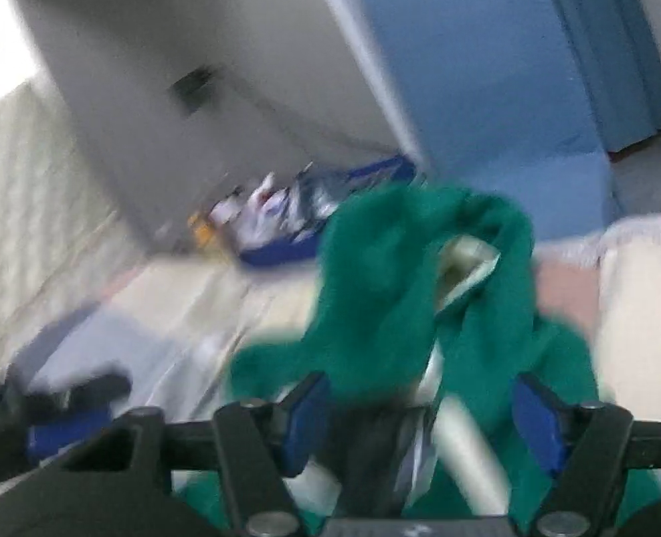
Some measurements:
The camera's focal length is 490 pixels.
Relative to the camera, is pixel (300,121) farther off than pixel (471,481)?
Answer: yes
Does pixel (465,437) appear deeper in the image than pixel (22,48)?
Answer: no
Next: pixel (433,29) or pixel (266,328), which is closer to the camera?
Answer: pixel (266,328)
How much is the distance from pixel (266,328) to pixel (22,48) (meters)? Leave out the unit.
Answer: 0.918
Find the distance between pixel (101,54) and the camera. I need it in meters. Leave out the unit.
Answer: 1.046
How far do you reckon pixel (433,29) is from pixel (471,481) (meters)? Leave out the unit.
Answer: 1.098
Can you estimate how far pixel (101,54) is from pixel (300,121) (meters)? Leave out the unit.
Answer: 0.557
